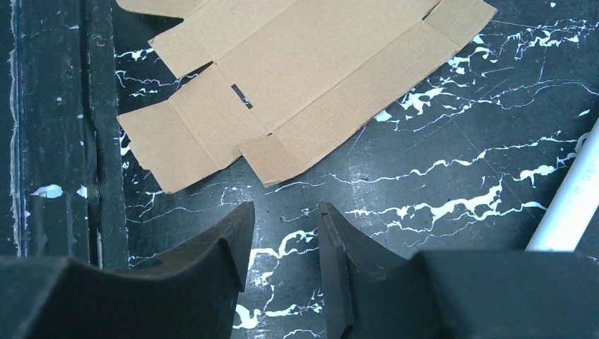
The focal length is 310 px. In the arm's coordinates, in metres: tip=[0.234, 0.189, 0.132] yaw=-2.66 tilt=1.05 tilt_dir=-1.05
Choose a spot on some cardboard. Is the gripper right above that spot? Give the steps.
Cardboard: at (318, 59)
Where the gripper would land: (298, 217)
Offset right in the picture ≈ 0.020 m
Offset up in the picture ≈ 0.143 m
Picture right, in the arm's axes = (cos(yaw), sin(yaw)) = (cos(-2.66), sin(-2.66)) = (-0.886, -0.463)
Picture up, in the arm's axes = (-sin(yaw), cos(yaw)) = (0.463, -0.886)
Move = offset right · picture right + offset up · picture up = 0.020 · (-0.886, -0.463) + 0.143 · (0.463, -0.886) = (0.048, -0.136) m
New position = tip + move = (0.234, 0.189) + (0.048, -0.136) = (0.282, 0.053) m
Length of the move = √(0.048² + (-0.136)²) = 0.144 m
Lined up (within 0.02 m)? 0.144 ≥ 0.02, so no
